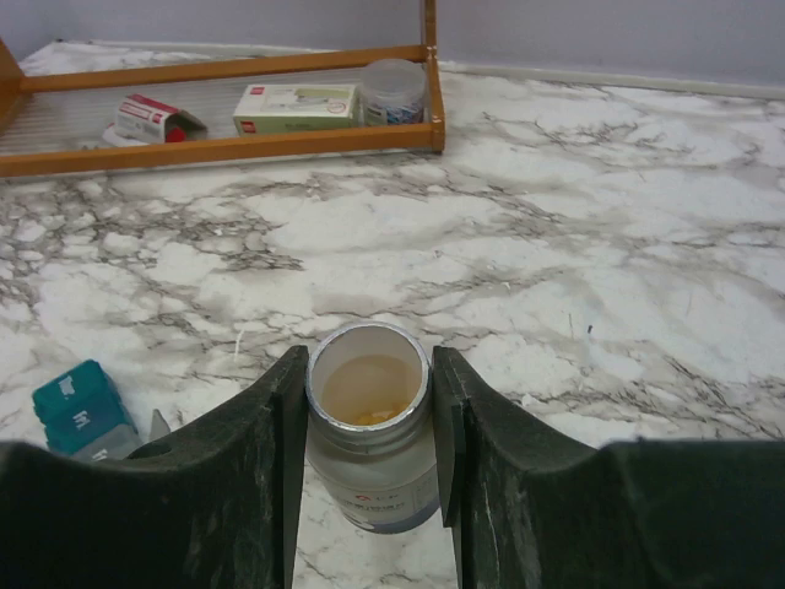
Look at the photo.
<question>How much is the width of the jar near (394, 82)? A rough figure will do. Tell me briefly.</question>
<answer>The width across the jar near (394, 82) works out to 6 centimetres.</answer>
